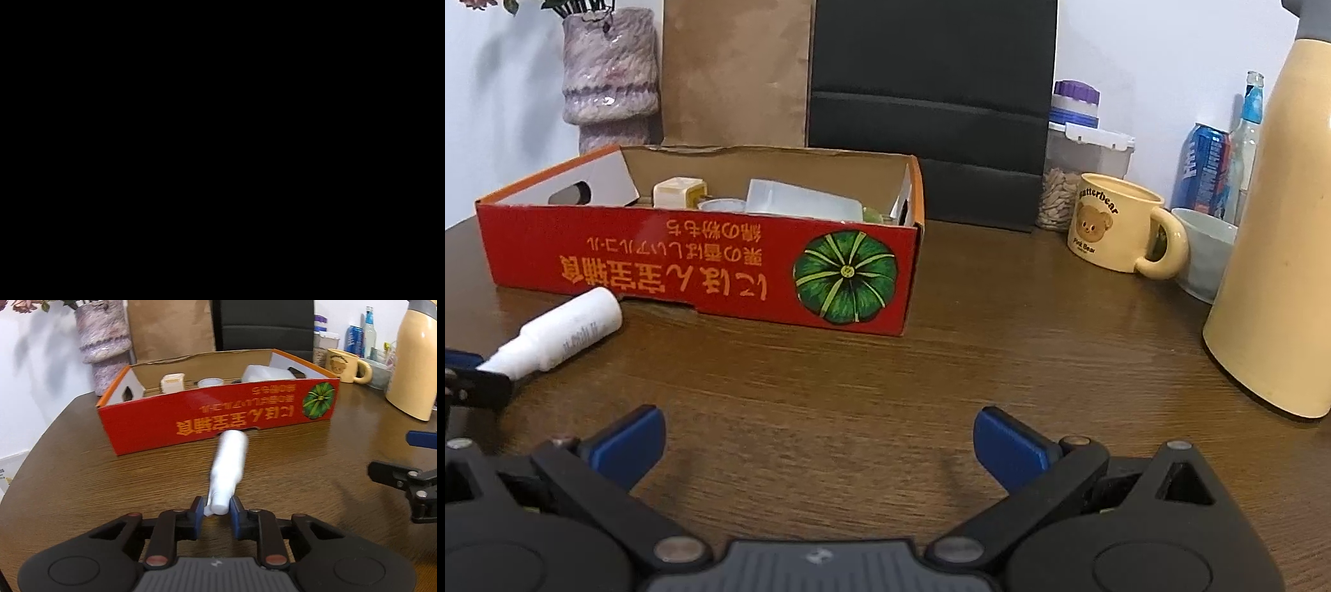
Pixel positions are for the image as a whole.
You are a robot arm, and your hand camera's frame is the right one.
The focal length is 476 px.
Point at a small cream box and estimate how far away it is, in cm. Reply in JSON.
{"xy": [675, 192], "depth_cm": 45.2}
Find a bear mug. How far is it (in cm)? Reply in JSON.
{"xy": [1117, 232], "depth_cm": 38.3}
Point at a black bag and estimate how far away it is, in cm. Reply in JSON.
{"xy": [932, 72], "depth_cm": 43.6}
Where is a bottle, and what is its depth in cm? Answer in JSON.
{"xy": [565, 332], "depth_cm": 23.5}
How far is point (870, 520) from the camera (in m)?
0.167
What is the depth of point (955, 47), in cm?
41.9
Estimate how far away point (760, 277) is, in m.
0.277
